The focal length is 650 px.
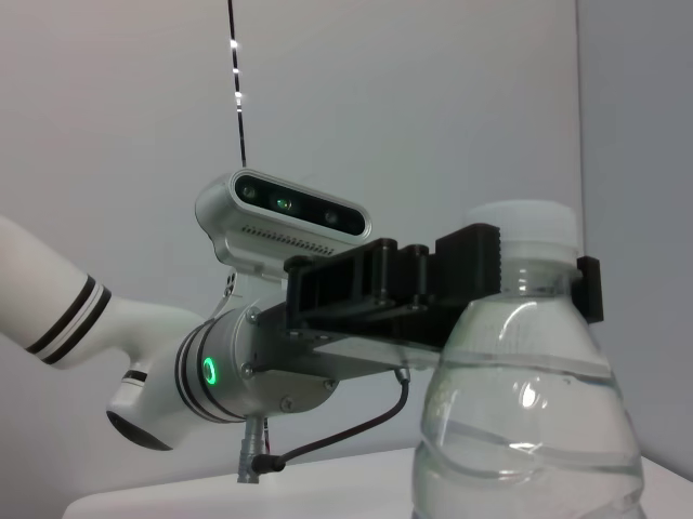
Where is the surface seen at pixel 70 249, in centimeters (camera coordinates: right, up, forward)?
(-29.1, 1.2, 68.1)

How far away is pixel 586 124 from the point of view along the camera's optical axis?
780 millimetres

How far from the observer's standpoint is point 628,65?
0.692m

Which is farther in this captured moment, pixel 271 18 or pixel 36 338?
pixel 271 18

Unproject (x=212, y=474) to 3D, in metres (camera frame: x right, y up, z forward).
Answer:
(-0.156, -0.237, 0.732)

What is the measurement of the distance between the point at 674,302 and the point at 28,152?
660 mm

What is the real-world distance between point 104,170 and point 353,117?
271 millimetres

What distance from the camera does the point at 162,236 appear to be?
699mm

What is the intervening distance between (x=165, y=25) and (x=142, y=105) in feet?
0.282

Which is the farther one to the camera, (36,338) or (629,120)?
(629,120)

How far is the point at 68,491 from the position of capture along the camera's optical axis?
0.698 meters

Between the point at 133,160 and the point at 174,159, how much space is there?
4.1cm

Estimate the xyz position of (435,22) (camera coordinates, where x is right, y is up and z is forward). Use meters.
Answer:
(0.092, 0.270, 0.746)

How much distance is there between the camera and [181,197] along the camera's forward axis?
70.1 cm

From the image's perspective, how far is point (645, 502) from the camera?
0.610 metres

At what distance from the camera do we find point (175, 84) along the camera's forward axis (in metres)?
0.692

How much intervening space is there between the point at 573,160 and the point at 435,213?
18.3 cm

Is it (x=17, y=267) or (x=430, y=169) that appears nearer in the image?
(x=17, y=267)

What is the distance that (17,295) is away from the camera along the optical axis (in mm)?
387

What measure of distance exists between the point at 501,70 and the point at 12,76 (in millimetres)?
524

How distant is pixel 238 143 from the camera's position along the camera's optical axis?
0.711 m
